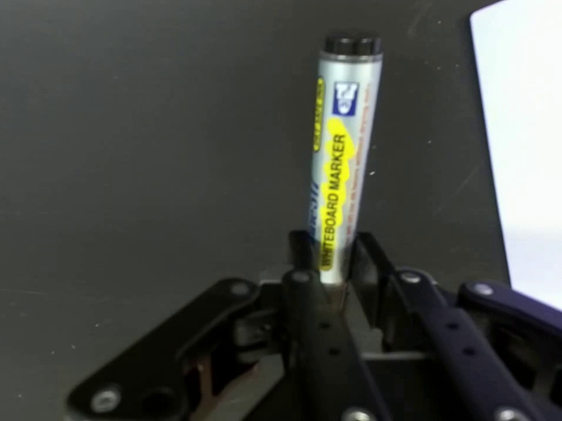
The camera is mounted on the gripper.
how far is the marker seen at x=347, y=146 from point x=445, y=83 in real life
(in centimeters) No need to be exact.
8
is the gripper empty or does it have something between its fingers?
it has something between its fingers, right at their tips.
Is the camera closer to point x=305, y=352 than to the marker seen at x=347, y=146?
Yes
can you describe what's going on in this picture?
a black gripper reaches in from the bottom, with its fingertips around one end of a whiteboard marker. the surface behind is dark and a bit scuffed, and there's a plain white thing with a rounded corner at the right edge.
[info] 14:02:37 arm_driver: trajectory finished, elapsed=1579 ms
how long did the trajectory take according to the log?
the log says it took 1579 ms.
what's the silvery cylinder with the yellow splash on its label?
a whiteboard marker
